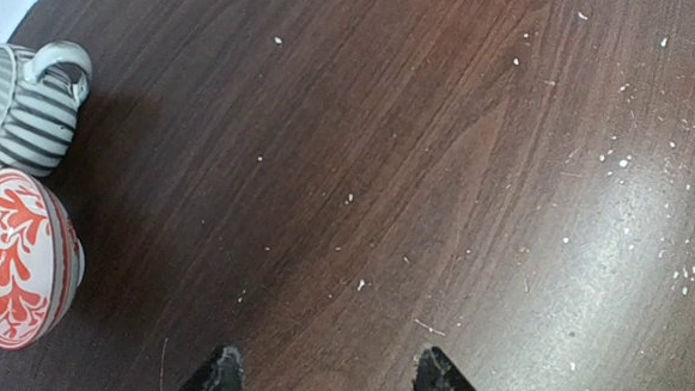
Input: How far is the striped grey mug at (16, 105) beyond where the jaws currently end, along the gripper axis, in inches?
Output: approx. 5.2 in
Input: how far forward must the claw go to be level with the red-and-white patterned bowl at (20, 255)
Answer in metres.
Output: approx. 0.120 m
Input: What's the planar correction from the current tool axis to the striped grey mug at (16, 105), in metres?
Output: left 0.195 m, then up 0.035 m
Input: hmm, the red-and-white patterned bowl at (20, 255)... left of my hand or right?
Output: left
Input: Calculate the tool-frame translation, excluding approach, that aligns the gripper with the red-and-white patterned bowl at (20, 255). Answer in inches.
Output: left 8.8 in, then down 2.9 in
